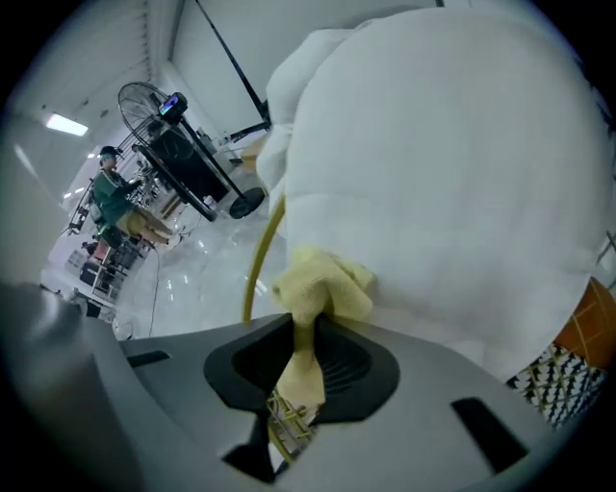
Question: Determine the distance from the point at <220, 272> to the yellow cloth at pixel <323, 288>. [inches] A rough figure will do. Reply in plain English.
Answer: It comes to 45 inches.

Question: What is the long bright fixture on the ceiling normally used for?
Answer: Lighting up the room.

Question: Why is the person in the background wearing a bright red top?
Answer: The person's top is actually green, not red.

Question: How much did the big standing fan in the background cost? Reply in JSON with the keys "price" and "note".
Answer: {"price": null, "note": "The photo doesn't show what the fan cost."}

